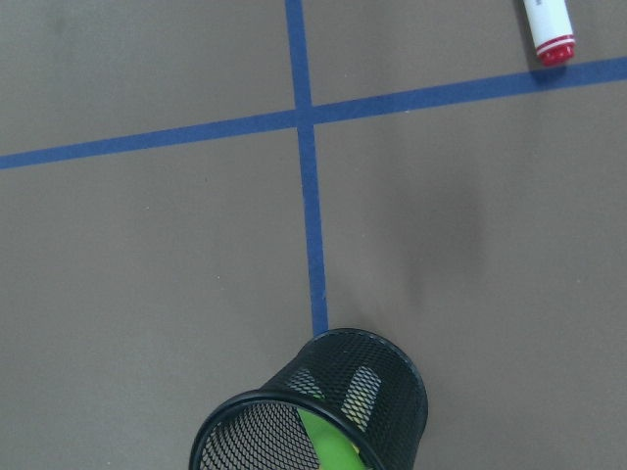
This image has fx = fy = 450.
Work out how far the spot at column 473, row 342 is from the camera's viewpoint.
I'd estimate 9.3 inches.

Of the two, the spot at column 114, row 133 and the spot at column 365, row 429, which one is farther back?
The spot at column 114, row 133 sits farther back.

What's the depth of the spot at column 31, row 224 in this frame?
The camera is 13.7 inches from the spot at column 31, row 224.

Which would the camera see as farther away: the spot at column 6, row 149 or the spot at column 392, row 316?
The spot at column 6, row 149 sits farther back.

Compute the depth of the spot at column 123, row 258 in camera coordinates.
About 12.5 inches from the camera.

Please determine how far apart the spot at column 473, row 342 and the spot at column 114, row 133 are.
roughly 10.3 inches

